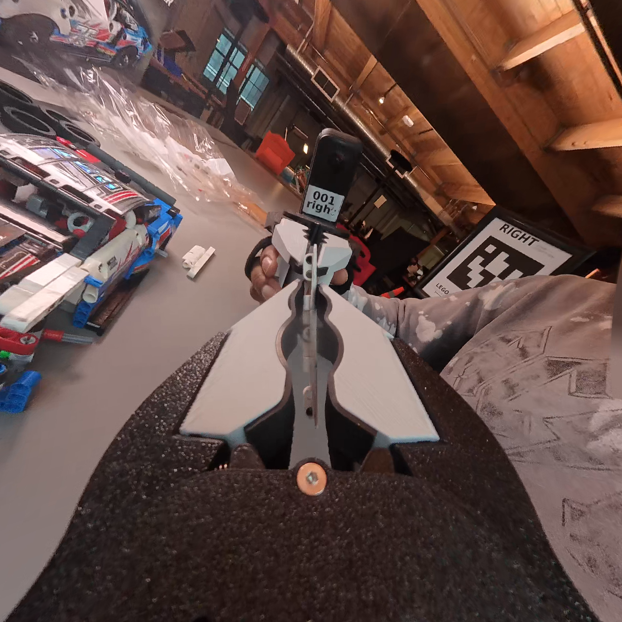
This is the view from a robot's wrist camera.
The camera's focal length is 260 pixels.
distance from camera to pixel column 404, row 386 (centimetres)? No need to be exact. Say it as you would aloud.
eight centimetres

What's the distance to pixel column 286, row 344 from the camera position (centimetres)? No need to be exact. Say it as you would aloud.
ten centimetres

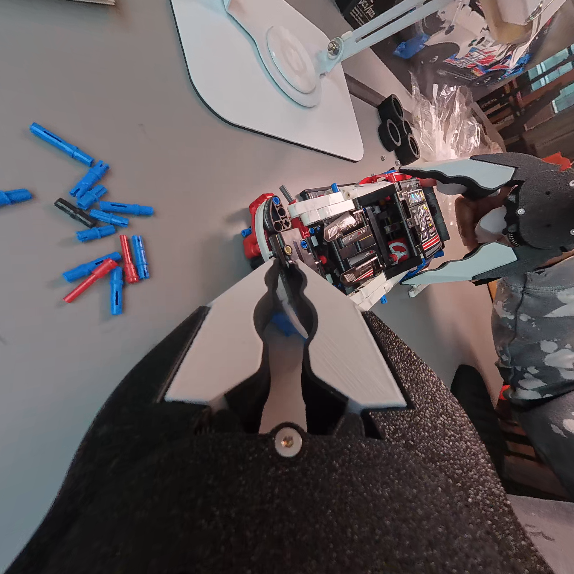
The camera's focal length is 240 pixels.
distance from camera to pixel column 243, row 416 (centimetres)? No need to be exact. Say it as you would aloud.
fifteen centimetres

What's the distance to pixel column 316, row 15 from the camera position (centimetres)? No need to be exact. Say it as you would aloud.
thirty-one centimetres

